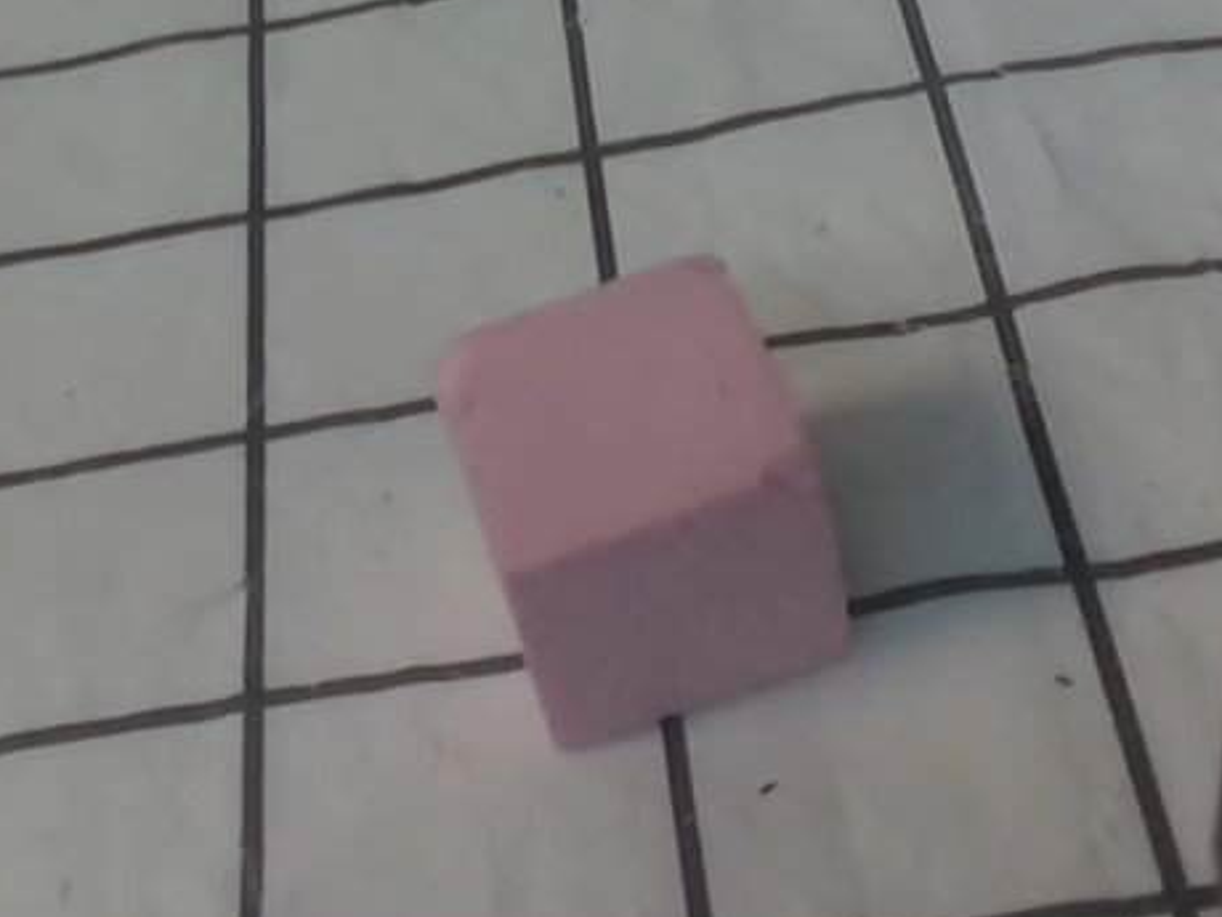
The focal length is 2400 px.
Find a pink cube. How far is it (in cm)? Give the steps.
Location: (625, 431)
Edge pixels: (579, 297), (718, 699)
Size in pixels = sqrt((718 - 579)^2 + (699 - 297)^2) = 425 px
Real size: about 4.6 cm
Depth = focal length * real size / size in pixels = 2400 * 4.6 / 425 = 26.0 cm
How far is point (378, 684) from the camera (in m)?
0.281
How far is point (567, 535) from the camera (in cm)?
24.5
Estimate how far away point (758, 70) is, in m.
0.339
